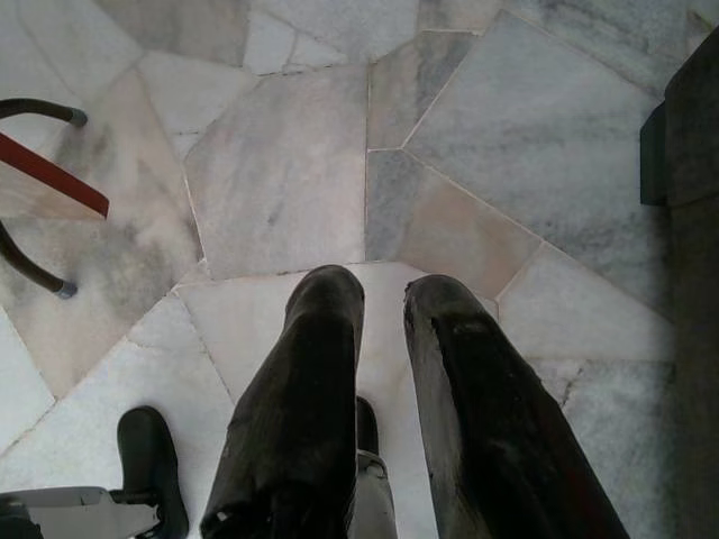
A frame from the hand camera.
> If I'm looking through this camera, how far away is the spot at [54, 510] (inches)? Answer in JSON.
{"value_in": 15}
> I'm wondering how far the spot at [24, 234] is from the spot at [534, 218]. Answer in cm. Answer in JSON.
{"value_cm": 78}
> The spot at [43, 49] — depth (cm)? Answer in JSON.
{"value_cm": 73}
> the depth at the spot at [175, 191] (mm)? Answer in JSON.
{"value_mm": 688}
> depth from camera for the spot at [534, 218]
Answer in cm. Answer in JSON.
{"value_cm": 66}
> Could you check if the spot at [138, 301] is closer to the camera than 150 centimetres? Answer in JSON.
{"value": true}
